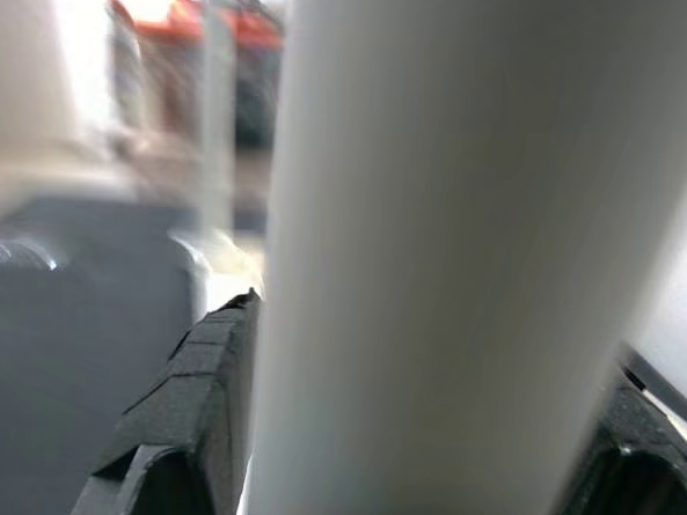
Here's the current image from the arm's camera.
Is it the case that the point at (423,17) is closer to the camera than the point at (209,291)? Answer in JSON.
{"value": true}
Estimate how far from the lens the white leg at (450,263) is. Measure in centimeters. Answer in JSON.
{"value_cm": 5.3}
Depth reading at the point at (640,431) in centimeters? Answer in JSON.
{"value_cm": 6.5}
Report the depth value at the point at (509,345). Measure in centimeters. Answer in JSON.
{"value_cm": 5.7}
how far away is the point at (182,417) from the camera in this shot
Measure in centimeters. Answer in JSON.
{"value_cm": 6.2}
